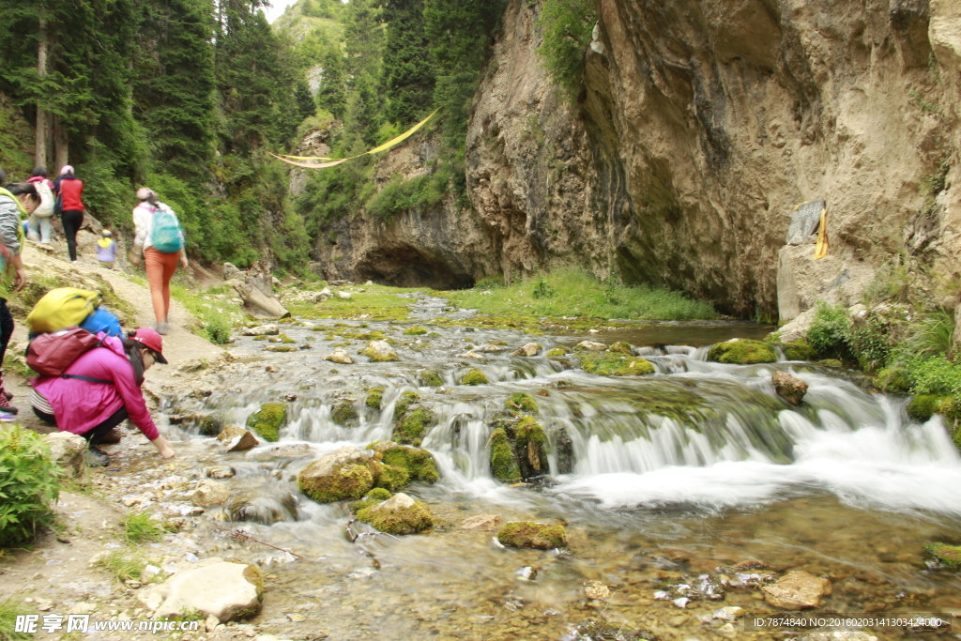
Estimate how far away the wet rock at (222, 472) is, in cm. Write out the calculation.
Endpoints: (205, 472), (236, 472)
Real size: about 26.3 cm
Apparent size = 236 - 205 = 31 px
Focal length: about 530 px
Distance = focal length * real size / apparent size = 530 * 26.3 / 31 = 449.6 cm
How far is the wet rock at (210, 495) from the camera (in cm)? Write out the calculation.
Endpoints: (191, 496), (230, 496)
Real size: about 29.1 cm
Apparent size = 230 - 191 = 39 px
Distance = focal length * real size / apparent size = 530 * 29.1 / 39 = 395.5 cm
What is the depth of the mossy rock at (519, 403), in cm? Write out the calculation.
Endpoints: (504, 404), (537, 406)
Real size: about 38.7 cm
Apparent size = sqrt((537 - 504)^2 + (406 - 404)^2) = 33 px
Distance = focal length * real size / apparent size = 530 * 38.7 / 33 = 621.5 cm
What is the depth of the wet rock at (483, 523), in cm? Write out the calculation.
Endpoints: (461, 522), (500, 522)
Real size: about 29.8 cm
Apparent size = 500 - 461 = 39 px
Distance = focal length * real size / apparent size = 530 * 29.8 / 39 = 405.0 cm
